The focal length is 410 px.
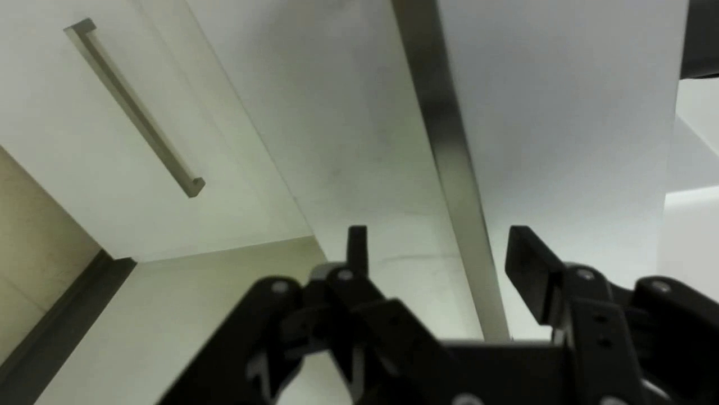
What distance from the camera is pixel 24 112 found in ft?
1.857

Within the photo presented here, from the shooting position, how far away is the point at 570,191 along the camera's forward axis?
171 millimetres

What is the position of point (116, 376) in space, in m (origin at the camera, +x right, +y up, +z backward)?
(-0.352, -0.246, -0.590)

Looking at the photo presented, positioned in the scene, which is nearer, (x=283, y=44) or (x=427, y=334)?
(x=427, y=334)

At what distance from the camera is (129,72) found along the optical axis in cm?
49.4

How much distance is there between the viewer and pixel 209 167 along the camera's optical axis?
0.569 meters

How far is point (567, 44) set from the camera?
138 mm

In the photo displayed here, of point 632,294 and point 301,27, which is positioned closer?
point 632,294

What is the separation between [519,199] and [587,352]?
3.99 inches

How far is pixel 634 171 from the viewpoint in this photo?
16.3cm

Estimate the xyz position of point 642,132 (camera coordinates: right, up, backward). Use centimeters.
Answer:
(10.4, 2.7, -15.3)

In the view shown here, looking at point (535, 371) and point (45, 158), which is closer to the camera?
point (535, 371)

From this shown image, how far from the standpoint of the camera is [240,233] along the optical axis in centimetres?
64.8

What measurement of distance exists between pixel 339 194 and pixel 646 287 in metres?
0.122

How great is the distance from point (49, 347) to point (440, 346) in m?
0.823

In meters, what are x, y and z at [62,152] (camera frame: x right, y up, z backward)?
(-0.438, 0.075, -0.603)

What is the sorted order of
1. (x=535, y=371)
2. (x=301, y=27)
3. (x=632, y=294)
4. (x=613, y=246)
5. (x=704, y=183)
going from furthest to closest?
(x=704, y=183), (x=613, y=246), (x=301, y=27), (x=632, y=294), (x=535, y=371)

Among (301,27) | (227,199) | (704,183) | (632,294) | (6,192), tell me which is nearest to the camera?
(632,294)

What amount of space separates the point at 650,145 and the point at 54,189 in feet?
2.568

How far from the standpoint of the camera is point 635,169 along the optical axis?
0.531 ft

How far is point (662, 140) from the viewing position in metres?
0.154

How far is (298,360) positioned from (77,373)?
2.240 ft

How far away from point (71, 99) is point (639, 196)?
2.059 feet
